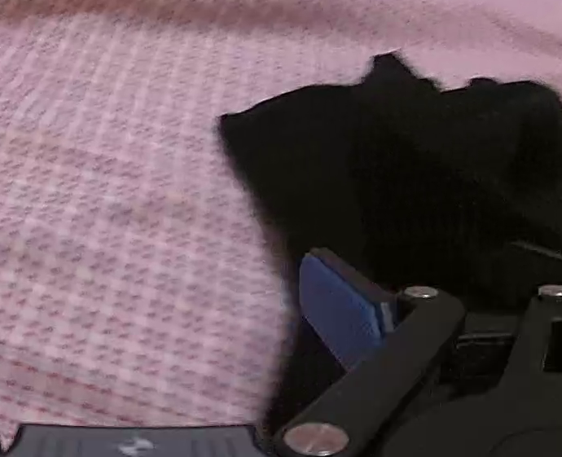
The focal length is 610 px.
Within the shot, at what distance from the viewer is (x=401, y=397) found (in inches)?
3.12

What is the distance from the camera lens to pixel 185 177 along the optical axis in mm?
284

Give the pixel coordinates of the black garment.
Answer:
[441,168]

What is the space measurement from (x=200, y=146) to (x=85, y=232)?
8.2 cm

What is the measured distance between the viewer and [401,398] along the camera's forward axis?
0.259ft

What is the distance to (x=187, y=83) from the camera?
1.087 feet

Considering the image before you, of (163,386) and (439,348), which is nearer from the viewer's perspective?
(439,348)

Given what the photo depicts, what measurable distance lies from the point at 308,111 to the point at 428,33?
166 mm

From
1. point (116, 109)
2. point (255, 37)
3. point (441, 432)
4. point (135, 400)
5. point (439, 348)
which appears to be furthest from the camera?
point (255, 37)

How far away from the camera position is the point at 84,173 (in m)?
0.267

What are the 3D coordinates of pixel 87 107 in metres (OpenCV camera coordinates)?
(-0.098, -0.061, 0.295)

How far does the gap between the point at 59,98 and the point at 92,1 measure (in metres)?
0.082

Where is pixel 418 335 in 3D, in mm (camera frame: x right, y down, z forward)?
(22, 17, 95)

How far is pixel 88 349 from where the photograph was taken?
0.213 metres

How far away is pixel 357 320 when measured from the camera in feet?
0.384

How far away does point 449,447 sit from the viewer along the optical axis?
0.068 metres

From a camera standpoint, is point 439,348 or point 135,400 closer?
point 439,348

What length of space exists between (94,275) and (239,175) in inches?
3.59
